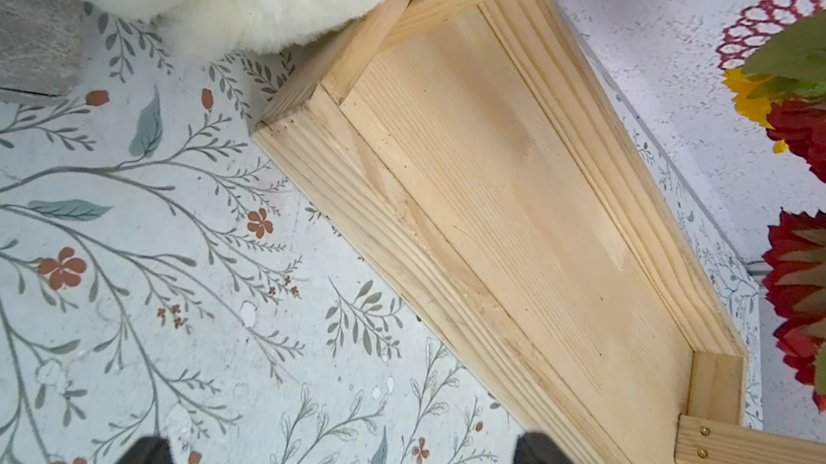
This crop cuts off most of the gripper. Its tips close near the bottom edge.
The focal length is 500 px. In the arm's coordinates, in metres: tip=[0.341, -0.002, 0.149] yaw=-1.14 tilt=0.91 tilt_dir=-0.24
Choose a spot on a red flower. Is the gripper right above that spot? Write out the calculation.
Red flower: at (61, 268)
Spot straight below the gripper: (139, 369)
Offset right in the image ≈ -0.033 m
Offset up in the image ≈ 0.038 m
Image right, in the arm's axes = (cos(yaw), sin(yaw)) = (cos(-1.14), sin(-1.14)) = (0.418, -0.909)
Image up, in the arm's axes = (-sin(yaw), cos(yaw)) = (0.909, 0.418)
Move = offset right × image right + offset up × image up = -0.033 × (0.418, -0.909) + 0.038 × (0.909, 0.418) = (0.021, 0.046) m
Target = tip + move = (0.341, -0.002) + (0.021, 0.046) = (0.362, 0.044) m
Distance to move = √(0.021² + 0.046²) = 0.051 m
Lined up (within 0.02 m)? 0.051 ≥ 0.02, so no
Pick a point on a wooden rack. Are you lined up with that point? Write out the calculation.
Wooden rack: at (441, 126)
Spot straight below the gripper: (139, 369)
Offset right in the image ≈ 0.184 m
Offset up in the image ≈ 0.131 m
Image right, in the arm's axes = (cos(yaw), sin(yaw)) = (cos(-1.14), sin(-1.14)) = (0.418, -0.909)
Image up, in the arm's axes = (-sin(yaw), cos(yaw)) = (0.909, 0.418)
Move = offset right × image right + offset up × image up = 0.184 × (0.418, -0.909) + 0.131 × (0.909, 0.418) = (0.196, -0.112) m
Target = tip + move = (0.341, -0.002) + (0.196, -0.112) = (0.537, -0.114) m
Distance to move = √(0.196² + (-0.112)²) = 0.226 m
Lined up (within 0.02 m)? 0.226 ≥ 0.02, so no
